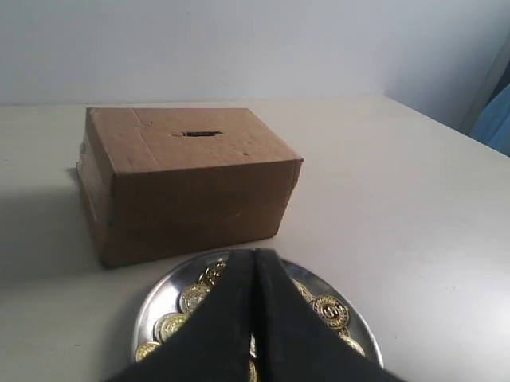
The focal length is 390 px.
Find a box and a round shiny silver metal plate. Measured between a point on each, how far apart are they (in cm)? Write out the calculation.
Box: pixel (178, 181), depth ≈ 34.4 cm
Round shiny silver metal plate: pixel (162, 302), depth ≈ 33.3 cm
Gap across the image ≈ 10.3 cm
Depth gap = 34.4 - 33.3 = 1.1 cm
Total distance = √(gap across the image² + depth gap²) = √(10.3² + 1.1²) = 10.4 cm
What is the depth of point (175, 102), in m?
0.76
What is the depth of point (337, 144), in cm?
74.7
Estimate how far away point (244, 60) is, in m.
0.80
